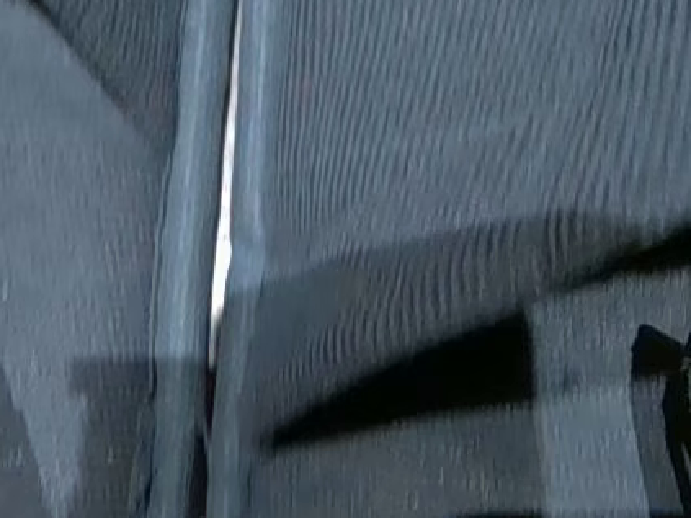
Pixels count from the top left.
From where the picture was taken, the surface at <240, 474> is about 4.0 inches away.
The distance from the camera to the surface at <169, 62> is 4.2 inches.
Looking through the camera, the surface at <427, 499> is about 3.9 inches away.
The estimated depth of the surface at <35, 185> from the camera is 4.1 inches.
The scene depth at the surface at <242, 459> is 4.0 inches.
The distance between the camera and the surface at <503, 442> comes out to 3.9 inches.
The distance between the lens and the surface at <178, 134> is 4.2 inches.
Taking depth into account, the surface at <427, 499> and the surface at <503, 442> are 0.3 inches apart.
